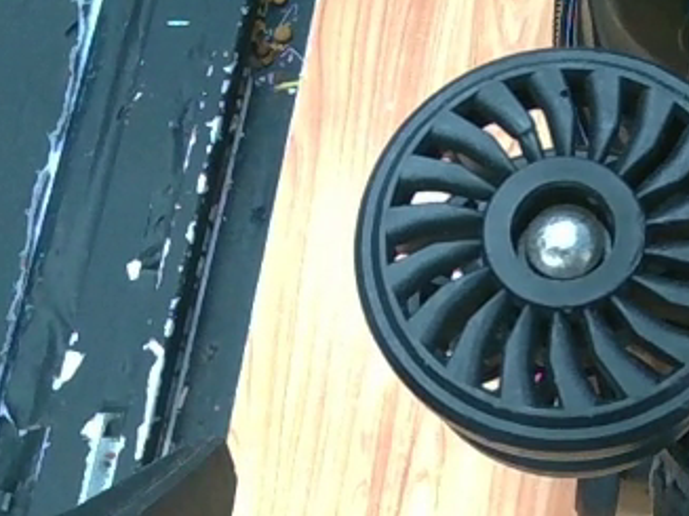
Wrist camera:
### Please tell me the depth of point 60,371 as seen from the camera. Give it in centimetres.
36.1

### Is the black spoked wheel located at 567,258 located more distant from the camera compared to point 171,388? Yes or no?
No.

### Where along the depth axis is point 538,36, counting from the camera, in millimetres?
353

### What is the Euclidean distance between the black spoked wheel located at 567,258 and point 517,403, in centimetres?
1.9

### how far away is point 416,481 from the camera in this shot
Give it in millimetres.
316

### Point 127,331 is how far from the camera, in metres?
0.360

